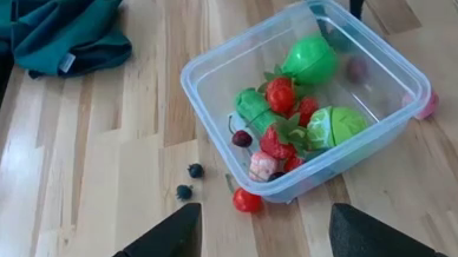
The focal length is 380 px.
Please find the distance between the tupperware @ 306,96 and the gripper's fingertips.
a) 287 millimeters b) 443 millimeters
a

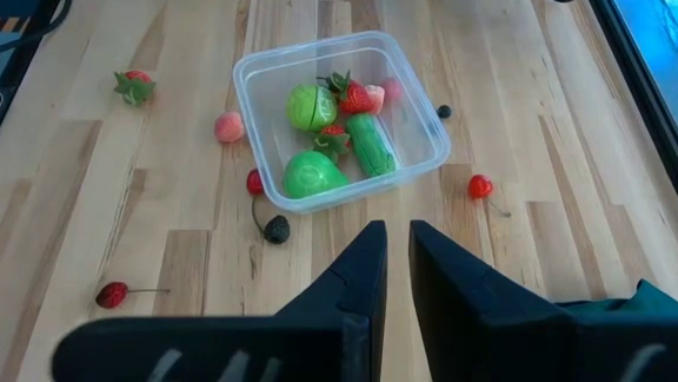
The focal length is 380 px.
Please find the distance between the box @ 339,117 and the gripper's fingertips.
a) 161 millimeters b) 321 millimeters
b

